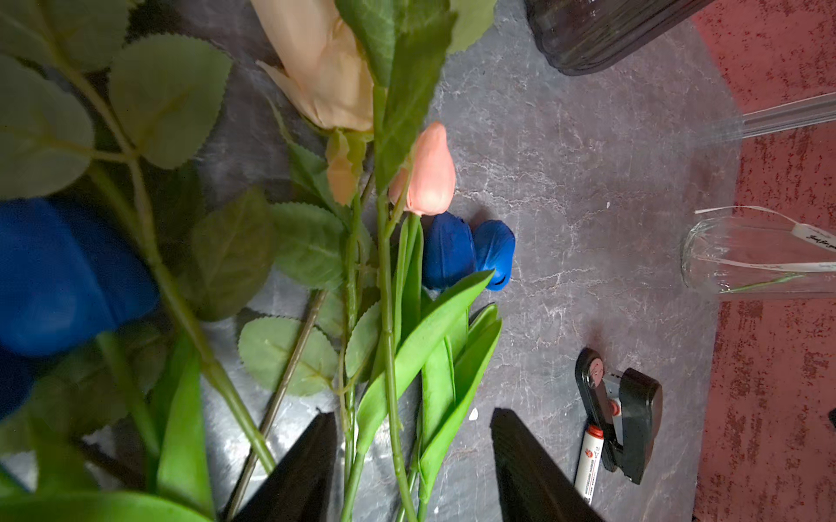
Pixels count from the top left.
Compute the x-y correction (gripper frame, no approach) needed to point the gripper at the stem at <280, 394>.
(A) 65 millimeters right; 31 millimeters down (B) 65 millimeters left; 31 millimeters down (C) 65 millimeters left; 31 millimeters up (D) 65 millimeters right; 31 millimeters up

B

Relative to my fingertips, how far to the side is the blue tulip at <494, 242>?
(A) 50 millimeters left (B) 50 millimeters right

B

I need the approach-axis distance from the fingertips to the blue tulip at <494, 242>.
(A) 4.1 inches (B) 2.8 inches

A

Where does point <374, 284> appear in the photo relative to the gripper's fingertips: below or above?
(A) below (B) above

B

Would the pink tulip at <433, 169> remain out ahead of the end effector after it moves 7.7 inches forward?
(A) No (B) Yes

A

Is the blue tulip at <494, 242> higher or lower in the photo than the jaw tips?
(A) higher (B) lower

A

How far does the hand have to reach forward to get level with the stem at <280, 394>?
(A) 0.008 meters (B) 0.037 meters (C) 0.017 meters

B

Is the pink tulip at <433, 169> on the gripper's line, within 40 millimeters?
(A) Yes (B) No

B

